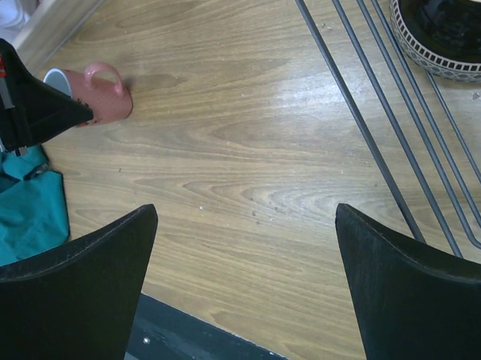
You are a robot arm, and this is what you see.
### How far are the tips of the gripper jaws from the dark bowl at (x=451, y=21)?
5.8 in

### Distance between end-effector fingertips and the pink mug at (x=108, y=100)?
12.4 in

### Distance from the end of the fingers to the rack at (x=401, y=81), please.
6.1 in

